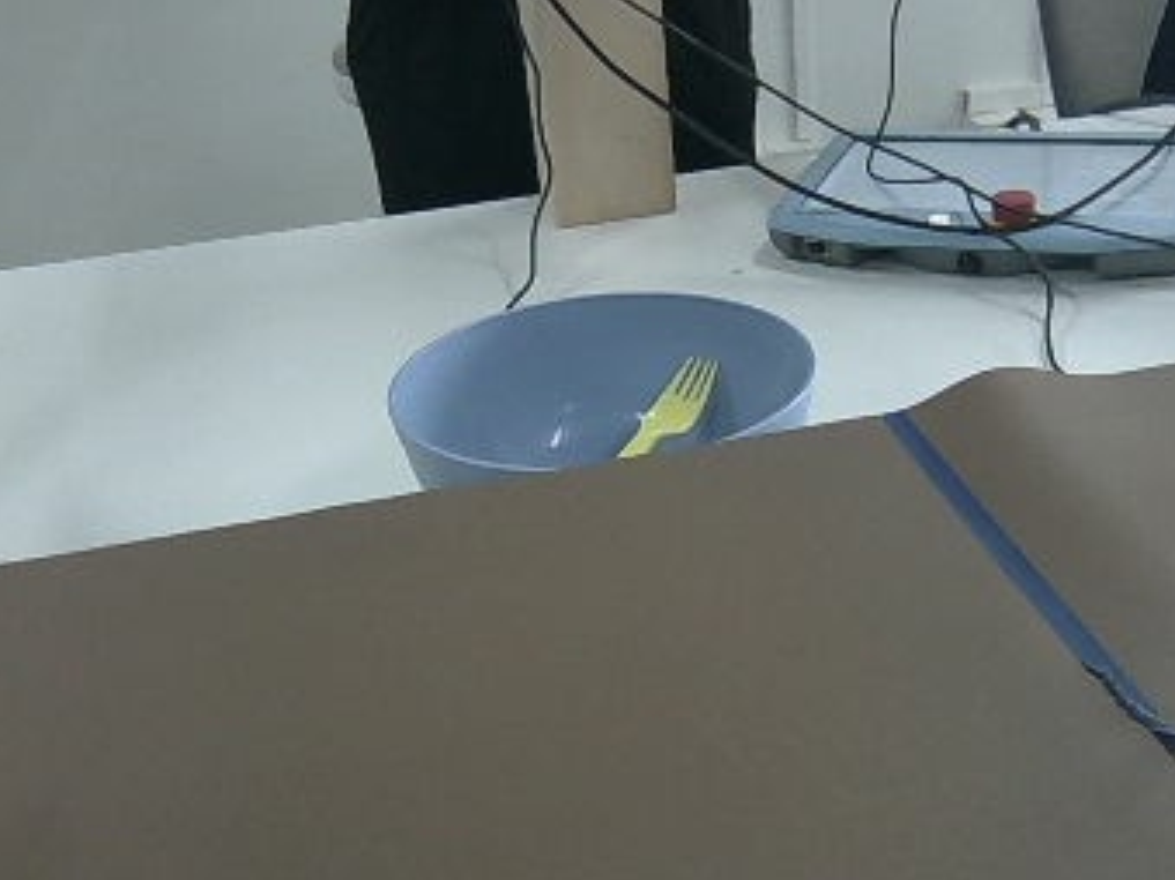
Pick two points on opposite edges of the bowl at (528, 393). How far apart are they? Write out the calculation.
Real size ≈ 19.4 cm
Edges: (390, 415), (806, 341)
Apparent size = √((806 − 390)² + (415 − 341)²) = 423 px
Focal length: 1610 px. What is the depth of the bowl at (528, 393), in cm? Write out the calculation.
Depth = focal length × real size / apparent size = 1610 × 19.4 / 423 = 73.8 cm
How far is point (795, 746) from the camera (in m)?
0.48
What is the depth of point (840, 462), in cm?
62.9
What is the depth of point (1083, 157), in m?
1.15
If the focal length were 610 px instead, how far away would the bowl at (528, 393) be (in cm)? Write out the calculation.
Depth = focal length × real size / apparent size = 610 × 19.4 / 423 = 28.0 cm
